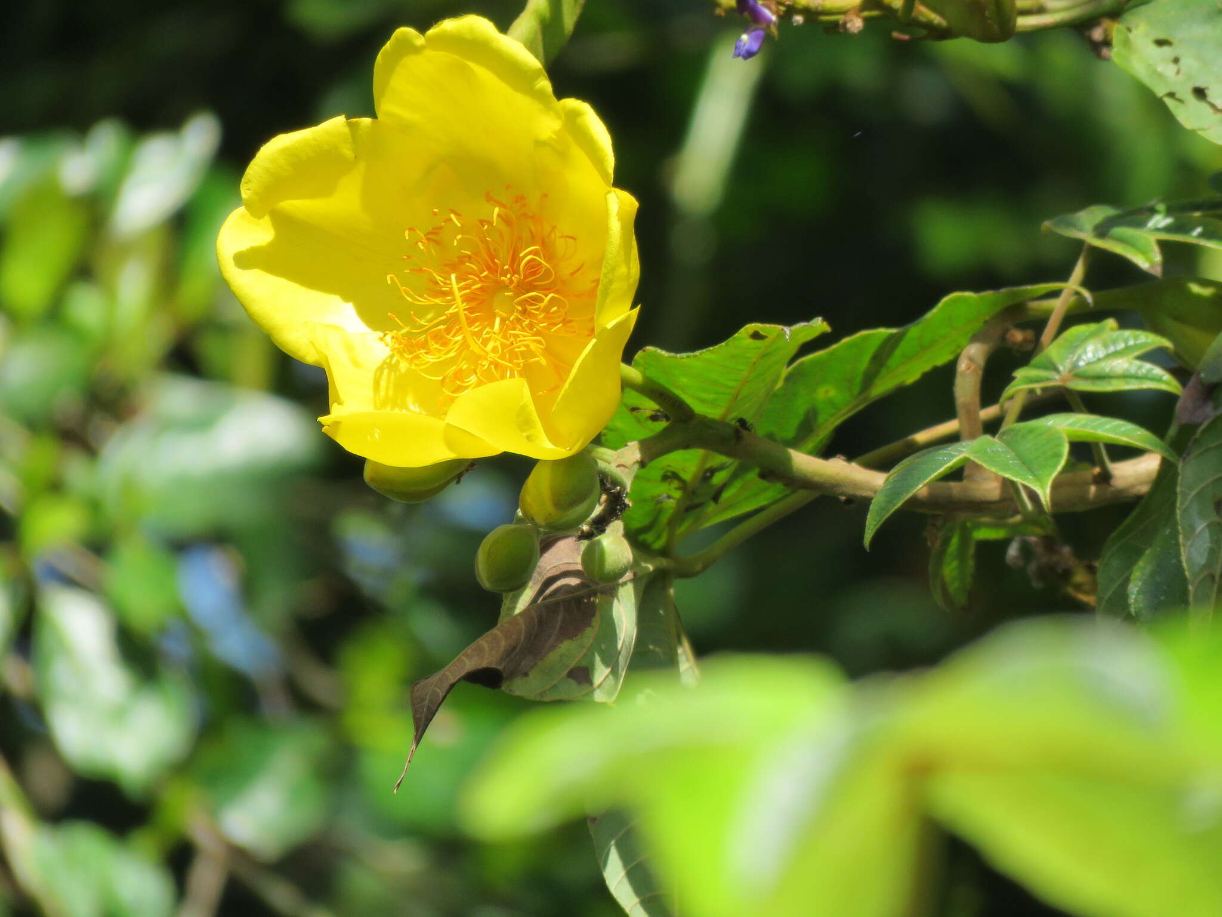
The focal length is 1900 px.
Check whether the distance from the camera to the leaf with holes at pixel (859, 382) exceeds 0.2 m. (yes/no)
Yes.

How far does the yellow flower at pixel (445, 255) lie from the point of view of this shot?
0.432 m.

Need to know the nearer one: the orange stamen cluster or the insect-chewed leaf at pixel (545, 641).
The insect-chewed leaf.

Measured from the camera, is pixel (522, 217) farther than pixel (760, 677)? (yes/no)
Yes.

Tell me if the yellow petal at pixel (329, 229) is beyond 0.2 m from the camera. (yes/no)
Yes.

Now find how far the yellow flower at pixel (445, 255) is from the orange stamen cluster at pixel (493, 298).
0.015 m.

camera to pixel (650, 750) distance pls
0.212 m.

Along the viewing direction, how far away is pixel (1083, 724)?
0.210 m.

